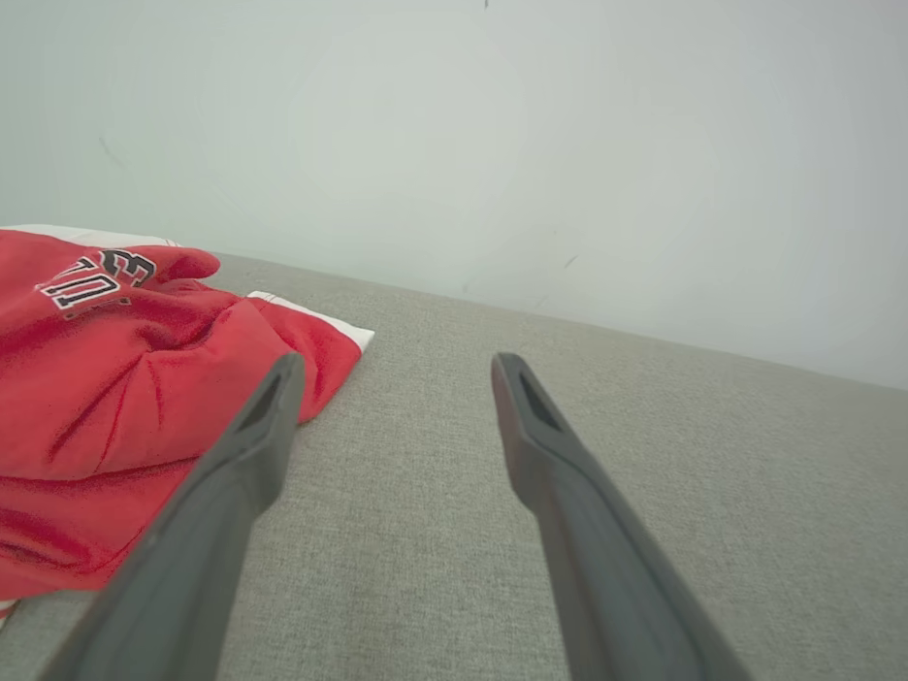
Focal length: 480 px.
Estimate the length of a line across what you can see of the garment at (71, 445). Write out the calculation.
Real size ≈ 13.4 cm
Edges: (71, 243), (71, 587)
Size in pixels = 587 − 243 = 344 px
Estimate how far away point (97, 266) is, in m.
0.19
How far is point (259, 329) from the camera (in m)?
0.23
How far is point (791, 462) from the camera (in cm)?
30.5
